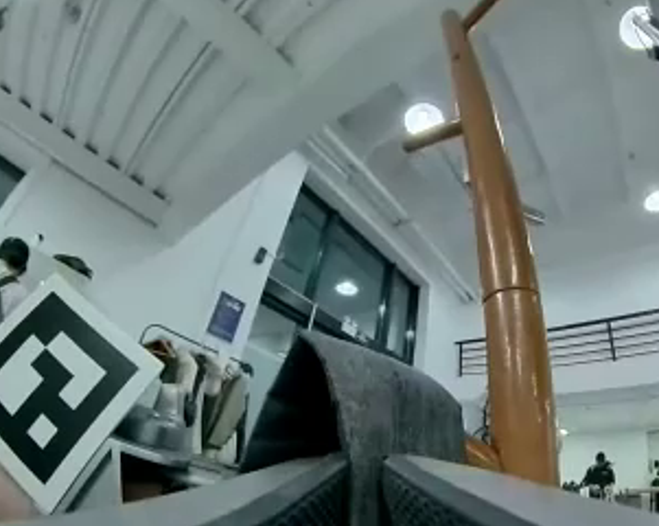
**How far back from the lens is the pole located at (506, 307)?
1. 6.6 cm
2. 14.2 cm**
2

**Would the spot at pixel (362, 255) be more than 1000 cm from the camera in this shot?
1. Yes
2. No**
2

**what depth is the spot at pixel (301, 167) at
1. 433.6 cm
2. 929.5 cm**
1

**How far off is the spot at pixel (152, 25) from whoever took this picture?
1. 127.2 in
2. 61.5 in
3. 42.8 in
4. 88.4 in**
2

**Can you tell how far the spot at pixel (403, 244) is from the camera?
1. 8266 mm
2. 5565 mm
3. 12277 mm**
2

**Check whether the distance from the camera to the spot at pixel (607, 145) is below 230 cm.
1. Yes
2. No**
2

